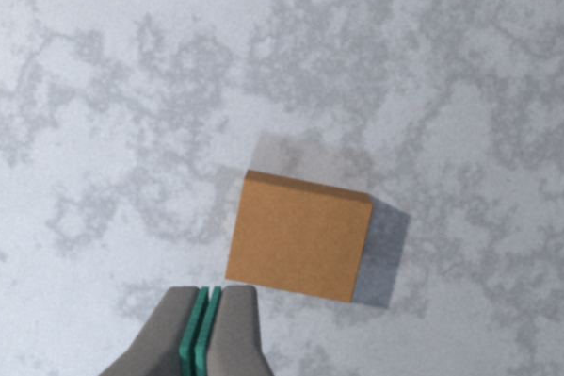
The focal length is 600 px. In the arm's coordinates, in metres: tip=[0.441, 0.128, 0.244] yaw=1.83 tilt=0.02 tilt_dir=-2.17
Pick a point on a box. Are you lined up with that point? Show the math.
Box: pixel (298, 236)
Spot straight below the gripper: (260, 161)
Gap right in the image ~ 0.021 m
Gap up in the image ~ -0.034 m
Image right, in the arm's axes = (cos(yaw), sin(yaw)) = (cos(1.83), sin(1.83)) = (-0.256, 0.967)
Image up, in the arm's axes = (-sin(yaw), cos(yaw)) = (-0.967, -0.256)
Move = gap right * image right + gap up * image up = 0.021 * (-0.256, 0.967) + (-0.034) * (-0.967, -0.256) = (0.028, 0.029) m
Goal = tip + move = (0.441, 0.128) + (0.028, 0.029) = (0.469, 0.157) m
Length of the move = sqrt(0.028**2 + 0.029**2) = 0.040 m
Lined up (within 0.02 m)? 0.040 >= 0.02, so no
